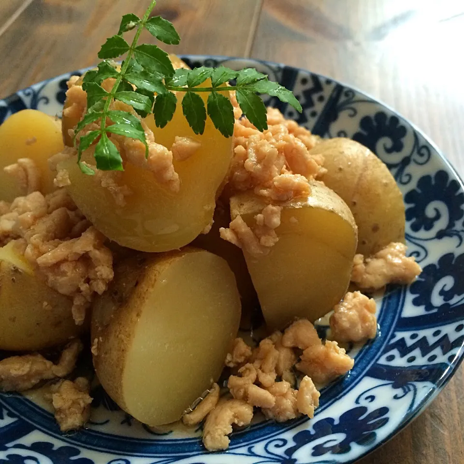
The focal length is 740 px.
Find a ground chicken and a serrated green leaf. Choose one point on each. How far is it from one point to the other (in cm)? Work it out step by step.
Ground chicken: at (384, 268), depth ≈ 25.2 cm
Serrated green leaf: at (276, 92), depth ≈ 21.5 cm
Offset in the image plane ≈ 6.6 cm
Depth offset = 25.2 - 21.5 = 3.7 cm
Straight-line distance = √(offset in the image plane² + depth offset²) = √(6.6² + 3.7²) = 7.6 cm
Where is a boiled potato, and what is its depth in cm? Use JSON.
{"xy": [164, 332], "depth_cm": 21.2}
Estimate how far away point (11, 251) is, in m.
0.22
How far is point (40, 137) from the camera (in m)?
0.25
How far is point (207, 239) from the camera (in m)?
0.23
